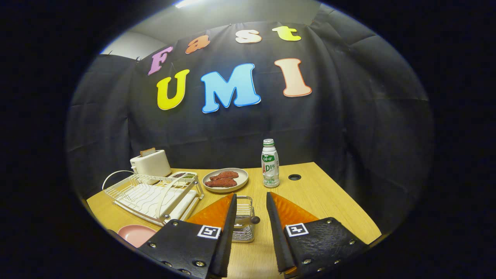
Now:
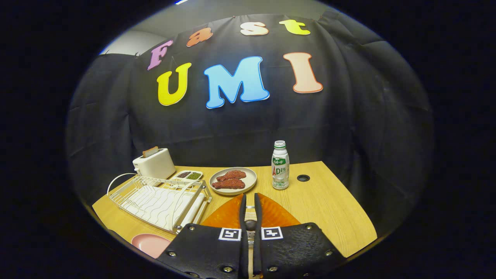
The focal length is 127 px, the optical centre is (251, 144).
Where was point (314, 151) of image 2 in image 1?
[306, 152]
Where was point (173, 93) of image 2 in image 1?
[172, 98]
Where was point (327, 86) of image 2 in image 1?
[316, 89]
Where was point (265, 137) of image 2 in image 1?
[258, 140]
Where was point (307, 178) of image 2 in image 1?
[299, 177]
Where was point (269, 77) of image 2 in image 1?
[261, 83]
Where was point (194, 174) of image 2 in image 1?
[189, 174]
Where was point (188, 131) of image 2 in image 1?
[184, 134]
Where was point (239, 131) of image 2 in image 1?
[233, 133]
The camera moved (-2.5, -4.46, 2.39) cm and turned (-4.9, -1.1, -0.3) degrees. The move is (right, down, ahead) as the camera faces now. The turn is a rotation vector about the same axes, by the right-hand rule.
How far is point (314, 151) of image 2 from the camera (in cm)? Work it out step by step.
Match in image 1: (306, 152)
Lens distortion: too large to triangulate
Depth ≈ 62.3 cm
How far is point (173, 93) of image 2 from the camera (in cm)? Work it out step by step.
Match in image 1: (172, 98)
Lens distortion: too large to triangulate
Depth ≈ 63.3 cm
